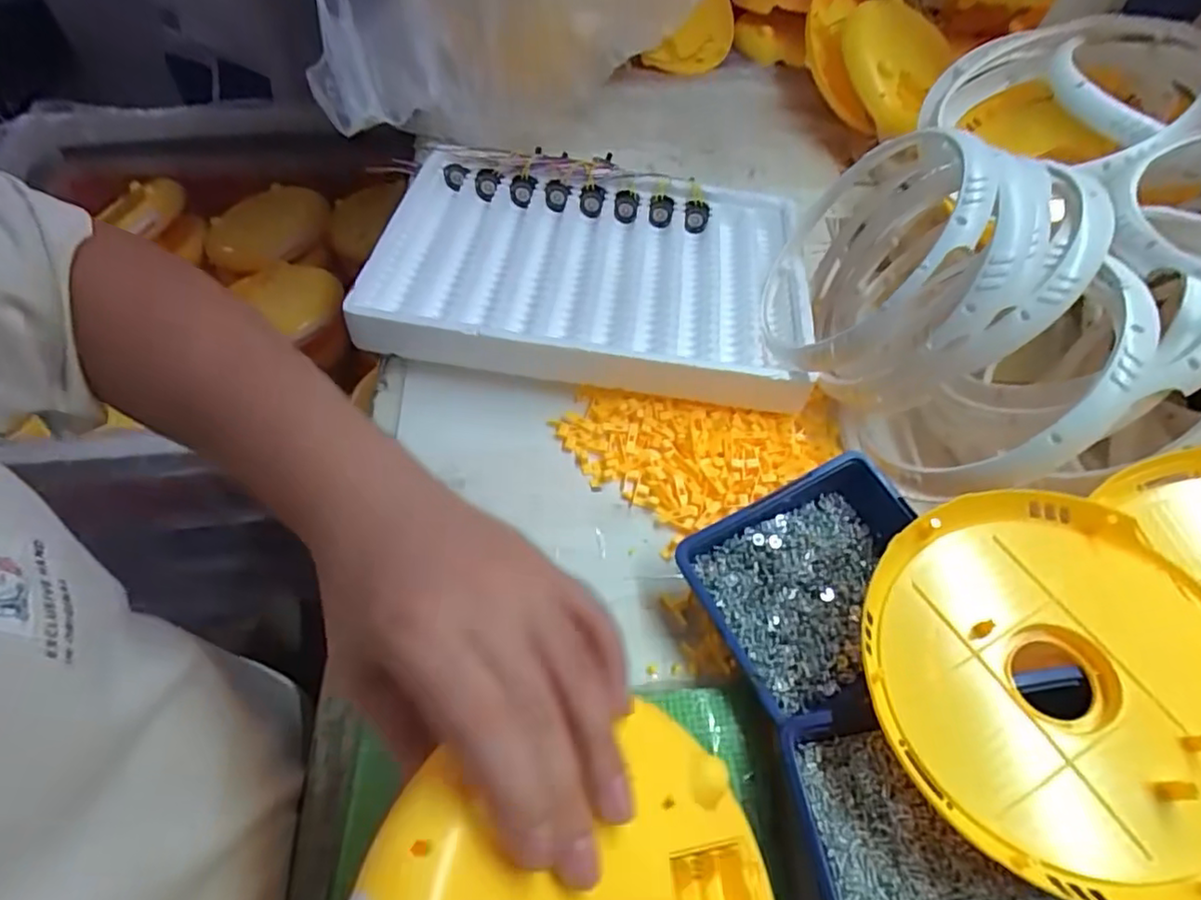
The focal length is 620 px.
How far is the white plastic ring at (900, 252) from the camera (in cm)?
44.3
